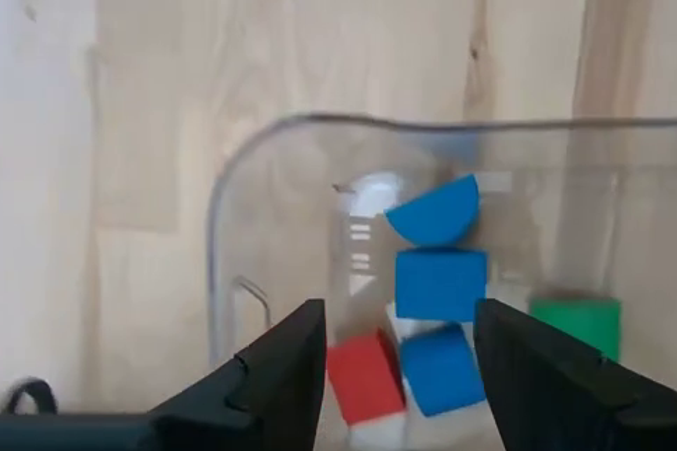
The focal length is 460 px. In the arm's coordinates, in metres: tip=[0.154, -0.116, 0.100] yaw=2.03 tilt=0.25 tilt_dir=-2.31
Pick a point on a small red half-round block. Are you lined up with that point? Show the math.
Small red half-round block: pixel (364, 364)
Where the gripper would land: (396, 268)
Error right in the picture ~ -0.014 m
Error up in the picture ~ -0.043 m
Picture right, in the arm's axes = (cos(yaw), sin(yaw)) = (cos(2.03), sin(2.03)) = (-0.443, 0.896)
Picture up, in the arm's axes = (-sin(yaw), cos(yaw)) = (-0.896, -0.443)
Move = error right * picture right + error up * picture up = -0.014 * (-0.443, 0.896) + (-0.043) * (-0.896, -0.443) = (0.045, 0.007) m
Goal = tip + move = (0.154, -0.116) + (0.045, 0.007) = (0.199, -0.109) m
Distance to move = sqrt(0.045**2 + 0.007**2) = 0.046 m
Lined up (within 0.02 m)? 0.046 >= 0.02, so no
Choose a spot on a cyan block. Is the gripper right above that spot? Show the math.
Cyan block: pixel (441, 275)
Where the gripper would land: (396, 268)
Error right in the picture ~ 0.019 m
Error up in the picture ~ -0.003 m
Picture right, in the arm's axes = (cos(yaw), sin(yaw)) = (cos(2.03), sin(2.03)) = (-0.443, 0.896)
Picture up, in the arm's axes = (-sin(yaw), cos(yaw)) = (-0.896, -0.443)
Move = error right * picture right + error up * picture up = 0.019 * (-0.443, 0.896) + (-0.003) * (-0.896, -0.443) = (-0.006, 0.018) m
Goal = tip + move = (0.154, -0.116) + (-0.006, 0.018) = (0.148, -0.098) m
Distance to move = sqrt((-0.006)**2 + 0.018**2) = 0.019 m
Lined up (within 0.02 m)? 0.019 < 0.02, so yes
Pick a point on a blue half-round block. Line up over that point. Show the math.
Blue half-round block: pixel (431, 220)
Where the gripper would land: (396, 268)
Error right in the picture ~ 0.013 m
Error up in the picture ~ 0.020 m
Picture right, in the arm's axes = (cos(yaw), sin(yaw)) = (cos(2.03), sin(2.03)) = (-0.443, 0.896)
Picture up, in the arm's axes = (-sin(yaw), cos(yaw)) = (-0.896, -0.443)
Move = error right * picture right + error up * picture up = 0.013 * (-0.443, 0.896) + 0.020 * (-0.896, -0.443) = (-0.024, 0.003) m
Goal = tip + move = (0.154, -0.116) + (-0.024, 0.003) = (0.130, -0.113) m
Distance to move = sqrt((-0.024)**2 + 0.003**2) = 0.024 m
Lined up before the move (within 0.02 m)? 0.024 >= 0.02, so no
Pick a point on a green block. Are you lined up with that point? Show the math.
Green block: pixel (588, 318)
Where the gripper would land: (396, 268)
Error right in the picture ~ 0.082 m
Error up in the picture ~ -0.022 m
Picture right, in the arm's axes = (cos(yaw), sin(yaw)) = (cos(2.03), sin(2.03)) = (-0.443, 0.896)
Picture up, in the arm's axes = (-sin(yaw), cos(yaw)) = (-0.896, -0.443)
Move = error right * picture right + error up * picture up = 0.082 * (-0.443, 0.896) + (-0.022) * (-0.896, -0.443) = (-0.017, 0.083) m
Goal = tip + move = (0.154, -0.116) + (-0.017, 0.083) = (0.137, -0.033) m
Distance to move = sqrt((-0.017)**2 + 0.083**2) = 0.085 m
Lined up (within 0.02 m)? 0.085 >= 0.02, so no
